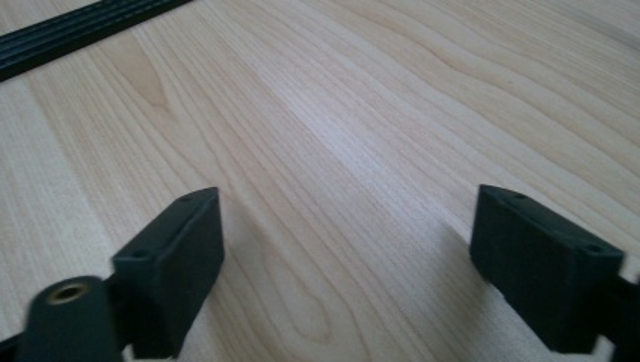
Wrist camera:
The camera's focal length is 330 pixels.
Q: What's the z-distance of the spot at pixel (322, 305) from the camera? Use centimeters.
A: Approx. 9.4 centimetres
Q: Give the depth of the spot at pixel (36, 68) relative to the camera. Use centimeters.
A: Approx. 14.2 centimetres
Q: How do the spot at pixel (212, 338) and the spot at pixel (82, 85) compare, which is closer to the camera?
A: The spot at pixel (212, 338)
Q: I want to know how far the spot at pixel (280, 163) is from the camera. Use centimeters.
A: Approx. 11.7 centimetres
